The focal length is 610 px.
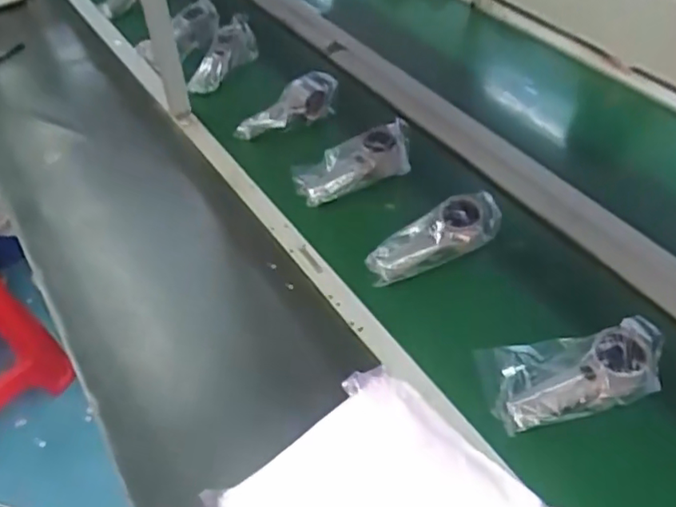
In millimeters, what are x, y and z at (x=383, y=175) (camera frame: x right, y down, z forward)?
(70, -118, 918)

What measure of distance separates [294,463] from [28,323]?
1.00m

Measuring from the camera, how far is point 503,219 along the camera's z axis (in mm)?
801

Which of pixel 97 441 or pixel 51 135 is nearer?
pixel 51 135

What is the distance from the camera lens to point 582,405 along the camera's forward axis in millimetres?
640

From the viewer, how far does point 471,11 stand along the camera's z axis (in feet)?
4.42

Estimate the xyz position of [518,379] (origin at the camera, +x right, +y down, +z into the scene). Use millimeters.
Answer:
(204, 142, 684)

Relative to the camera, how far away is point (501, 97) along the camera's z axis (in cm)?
131.5

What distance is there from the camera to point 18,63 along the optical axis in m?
1.23

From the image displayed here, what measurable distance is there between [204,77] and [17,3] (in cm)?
53.6

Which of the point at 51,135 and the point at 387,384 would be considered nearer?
the point at 387,384

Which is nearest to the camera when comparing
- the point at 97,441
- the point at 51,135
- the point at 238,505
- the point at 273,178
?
the point at 238,505

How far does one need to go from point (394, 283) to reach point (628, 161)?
2.561ft

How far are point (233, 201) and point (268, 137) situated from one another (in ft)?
0.44

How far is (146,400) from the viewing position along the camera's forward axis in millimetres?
886

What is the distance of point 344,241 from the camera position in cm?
84.0

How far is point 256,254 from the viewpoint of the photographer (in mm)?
861

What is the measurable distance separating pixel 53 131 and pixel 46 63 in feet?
1.09

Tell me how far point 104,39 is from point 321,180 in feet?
1.96

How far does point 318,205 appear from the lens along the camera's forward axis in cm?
88.5

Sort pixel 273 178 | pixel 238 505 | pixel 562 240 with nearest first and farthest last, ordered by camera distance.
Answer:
pixel 238 505 < pixel 562 240 < pixel 273 178

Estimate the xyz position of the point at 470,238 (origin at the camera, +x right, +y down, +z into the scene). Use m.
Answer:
(0.168, -0.019, 0.769)

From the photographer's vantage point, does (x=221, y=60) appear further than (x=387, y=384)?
Yes
